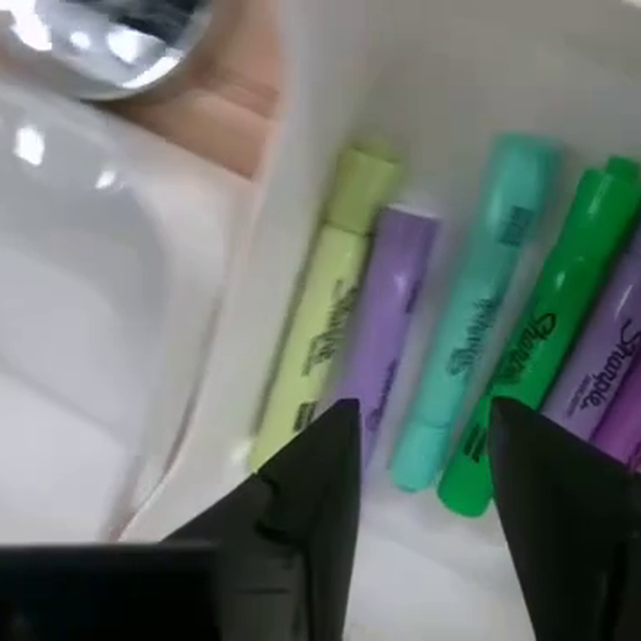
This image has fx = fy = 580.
State whether the shiny metal dome at (109, 36) lies to the right or left of the highlighters at (545, 317) as seen in the image.
=> Left
With the shiny metal dome at (109, 36) as the reference, is the highlighters at (545, 317) down or up on screen?
=> Down
Is 32 mm forward too far, in the sense that the gripper's fingertips would go past the highlighters at (545, 317)? Answer yes or no.
=> No
